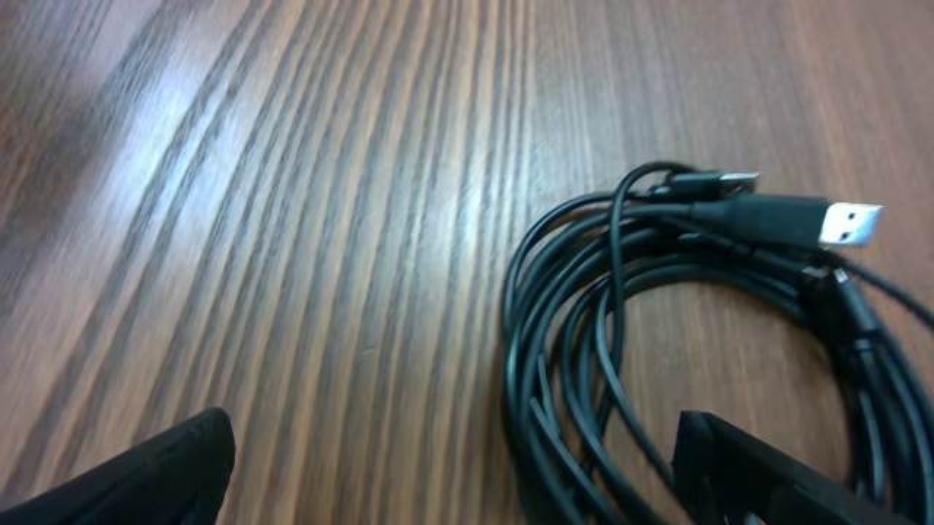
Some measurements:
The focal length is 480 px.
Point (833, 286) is 0.8 inches above the work surface.
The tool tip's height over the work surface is 1.4 inches.
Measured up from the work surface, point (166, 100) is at 0.0 inches.
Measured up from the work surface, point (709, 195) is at 0.6 inches.
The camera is 5.3 inches above the work surface.
